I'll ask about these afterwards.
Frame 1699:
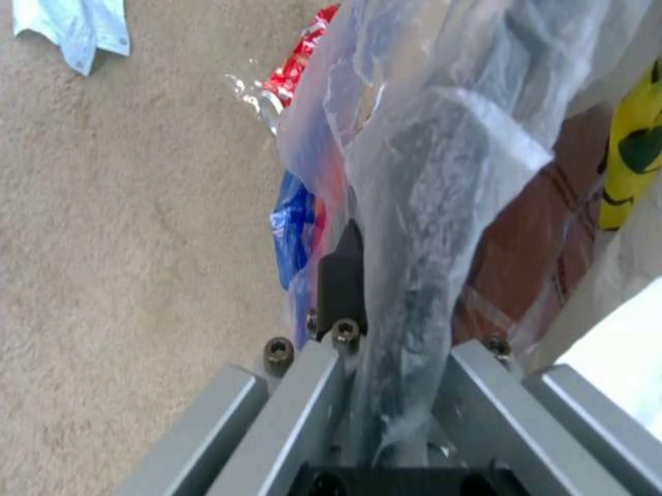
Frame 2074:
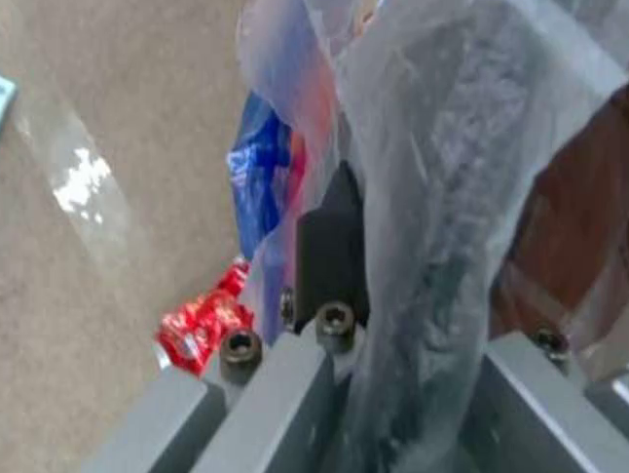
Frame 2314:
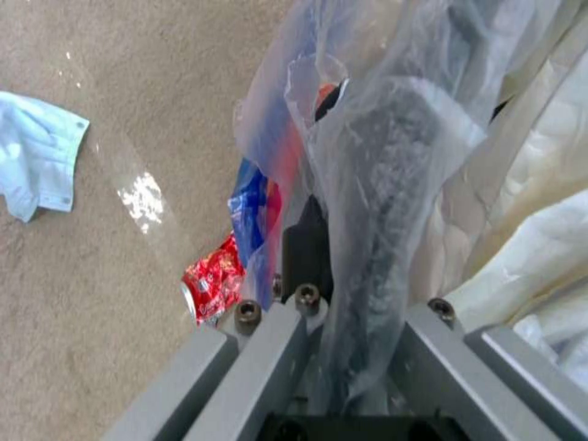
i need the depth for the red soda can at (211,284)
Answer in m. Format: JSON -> {"estimate_m": 0.362}
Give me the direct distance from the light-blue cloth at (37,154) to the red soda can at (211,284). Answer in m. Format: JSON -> {"estimate_m": 0.220}
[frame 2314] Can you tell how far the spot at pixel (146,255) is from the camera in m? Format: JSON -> {"estimate_m": 0.372}
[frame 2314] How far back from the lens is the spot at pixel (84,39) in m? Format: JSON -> {"estimate_m": 0.360}
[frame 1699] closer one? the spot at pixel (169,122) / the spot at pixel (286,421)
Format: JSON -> {"estimate": "spot at pixel (286,421)"}
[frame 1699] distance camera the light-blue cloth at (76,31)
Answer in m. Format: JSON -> {"estimate_m": 0.329}
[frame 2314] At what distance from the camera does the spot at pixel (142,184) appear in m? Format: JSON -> {"estimate_m": 0.372}
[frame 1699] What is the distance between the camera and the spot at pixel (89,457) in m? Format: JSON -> {"estimate_m": 0.360}
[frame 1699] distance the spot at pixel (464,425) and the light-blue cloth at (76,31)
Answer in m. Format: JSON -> {"estimate_m": 0.423}
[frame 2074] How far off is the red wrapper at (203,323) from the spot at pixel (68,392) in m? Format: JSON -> {"estimate_m": 0.113}
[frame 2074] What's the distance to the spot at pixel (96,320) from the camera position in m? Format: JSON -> {"estimate_m": 0.373}
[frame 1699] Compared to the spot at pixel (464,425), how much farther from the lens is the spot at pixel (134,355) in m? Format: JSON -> {"estimate_m": 0.286}
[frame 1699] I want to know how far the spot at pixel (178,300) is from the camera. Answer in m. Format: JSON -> {"estimate_m": 0.379}
